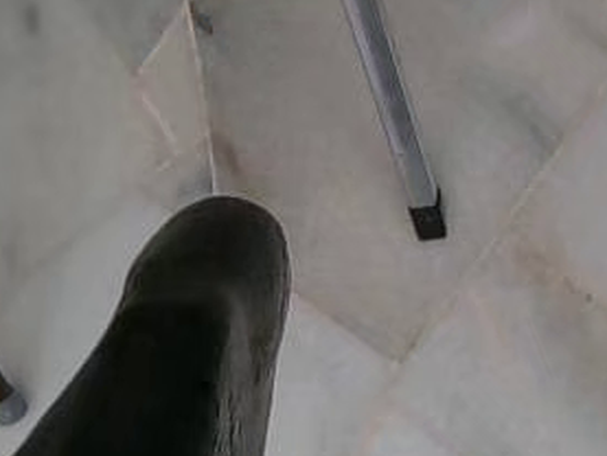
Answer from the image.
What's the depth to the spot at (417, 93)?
27 inches or so.
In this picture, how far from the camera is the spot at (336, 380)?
Somewhere near 26 inches.
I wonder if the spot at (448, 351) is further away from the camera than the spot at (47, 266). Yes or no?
no
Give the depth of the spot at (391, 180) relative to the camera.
Somewhere near 27 inches.
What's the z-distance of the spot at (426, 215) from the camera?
Roughly 25 inches from the viewpoint.
